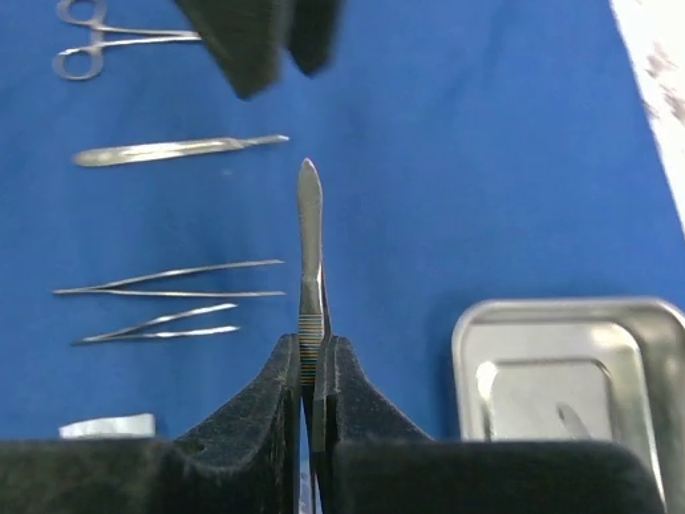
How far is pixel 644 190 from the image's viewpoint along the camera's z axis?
1.294 feet

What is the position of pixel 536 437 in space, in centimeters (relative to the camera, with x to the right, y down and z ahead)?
(12.6, 11.7, 33.3)

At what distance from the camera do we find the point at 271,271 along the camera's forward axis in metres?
0.334

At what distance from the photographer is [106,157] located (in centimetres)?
33.8

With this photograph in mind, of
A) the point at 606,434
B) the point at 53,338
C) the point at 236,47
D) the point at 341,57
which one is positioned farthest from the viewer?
the point at 341,57

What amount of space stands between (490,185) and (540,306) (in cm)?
10.4

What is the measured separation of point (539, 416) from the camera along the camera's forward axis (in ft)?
1.108

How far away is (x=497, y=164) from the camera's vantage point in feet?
1.253

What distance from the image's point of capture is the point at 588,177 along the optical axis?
1.280 ft

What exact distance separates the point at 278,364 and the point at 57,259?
0.258 metres

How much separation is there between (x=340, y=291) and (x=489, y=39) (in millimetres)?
232

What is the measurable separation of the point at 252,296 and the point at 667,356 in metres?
0.272

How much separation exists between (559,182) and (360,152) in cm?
14.9

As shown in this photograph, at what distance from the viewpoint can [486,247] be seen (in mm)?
363

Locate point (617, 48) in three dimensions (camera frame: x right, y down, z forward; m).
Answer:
(0.222, -0.167, 0.426)

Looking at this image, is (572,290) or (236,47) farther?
(572,290)

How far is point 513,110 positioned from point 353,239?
161 millimetres

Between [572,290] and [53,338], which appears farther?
[572,290]

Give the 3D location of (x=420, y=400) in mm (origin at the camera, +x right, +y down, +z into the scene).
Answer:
(49, 91, 327)

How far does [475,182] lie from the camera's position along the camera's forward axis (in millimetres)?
375

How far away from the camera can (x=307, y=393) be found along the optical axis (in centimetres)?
11.1

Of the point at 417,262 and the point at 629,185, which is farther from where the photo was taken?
the point at 629,185

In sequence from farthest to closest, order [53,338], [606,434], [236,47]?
[606,434] → [53,338] → [236,47]
